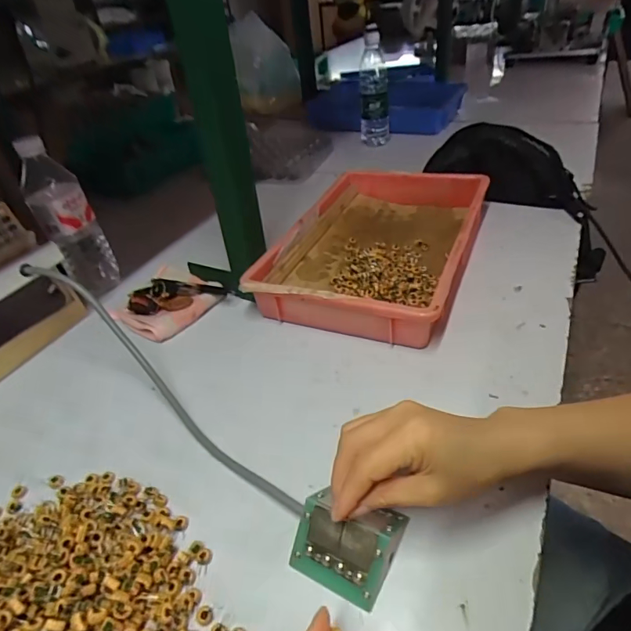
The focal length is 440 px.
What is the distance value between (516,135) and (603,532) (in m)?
0.562

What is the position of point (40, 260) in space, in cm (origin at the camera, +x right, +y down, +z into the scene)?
(-31.1, -6.3, 49.4)

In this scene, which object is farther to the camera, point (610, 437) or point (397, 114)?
point (397, 114)

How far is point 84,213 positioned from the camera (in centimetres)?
61.7

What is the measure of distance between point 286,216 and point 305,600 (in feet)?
2.648

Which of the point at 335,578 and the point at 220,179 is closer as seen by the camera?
the point at 335,578

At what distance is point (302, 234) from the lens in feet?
2.152

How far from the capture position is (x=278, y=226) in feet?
3.268

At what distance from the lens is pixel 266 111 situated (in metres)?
1.380

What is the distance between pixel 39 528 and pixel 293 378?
0.260 m

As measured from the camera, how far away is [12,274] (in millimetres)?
478

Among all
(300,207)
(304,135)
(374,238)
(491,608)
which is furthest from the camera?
(304,135)

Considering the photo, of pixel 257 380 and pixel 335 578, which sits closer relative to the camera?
pixel 335 578

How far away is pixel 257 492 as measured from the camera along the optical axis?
14.96 inches

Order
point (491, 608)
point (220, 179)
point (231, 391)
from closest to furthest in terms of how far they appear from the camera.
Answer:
point (491, 608) < point (231, 391) < point (220, 179)

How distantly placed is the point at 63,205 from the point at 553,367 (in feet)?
2.055

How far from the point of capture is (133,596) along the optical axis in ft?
1.018

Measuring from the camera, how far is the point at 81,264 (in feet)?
2.128

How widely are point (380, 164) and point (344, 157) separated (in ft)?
0.356

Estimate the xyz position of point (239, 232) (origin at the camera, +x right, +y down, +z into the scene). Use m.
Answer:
(-0.102, -0.112, 0.588)

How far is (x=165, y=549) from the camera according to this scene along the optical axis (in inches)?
13.45

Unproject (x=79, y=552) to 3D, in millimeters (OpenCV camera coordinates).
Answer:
(-177, 177, 326)

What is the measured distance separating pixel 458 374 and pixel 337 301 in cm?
15.2
